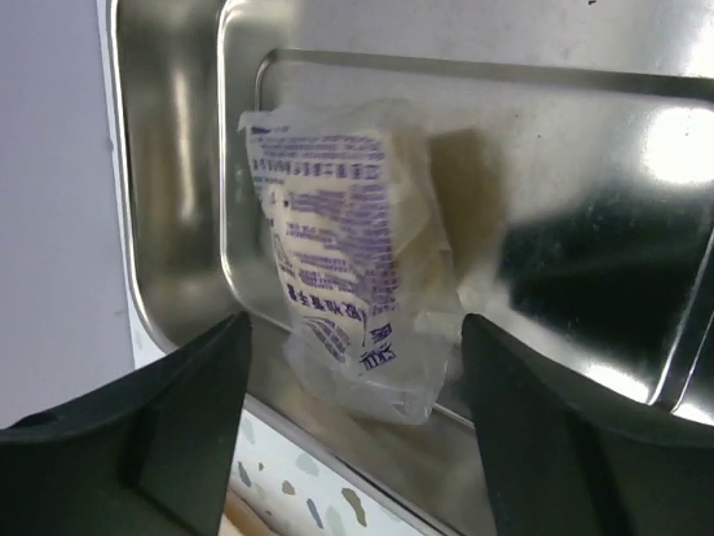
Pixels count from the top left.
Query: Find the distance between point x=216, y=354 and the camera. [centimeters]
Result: That's 11.5 centimeters.
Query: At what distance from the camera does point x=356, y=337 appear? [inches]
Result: Roughly 6.1 inches from the viewpoint.
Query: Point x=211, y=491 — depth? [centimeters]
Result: Point x=211, y=491 sits about 11.2 centimeters away.
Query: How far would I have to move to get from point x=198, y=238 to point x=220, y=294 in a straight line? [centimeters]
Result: It's about 2.9 centimeters.
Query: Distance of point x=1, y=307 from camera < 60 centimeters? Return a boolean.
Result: True
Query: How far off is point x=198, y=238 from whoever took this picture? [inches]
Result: Roughly 9.5 inches from the viewpoint.
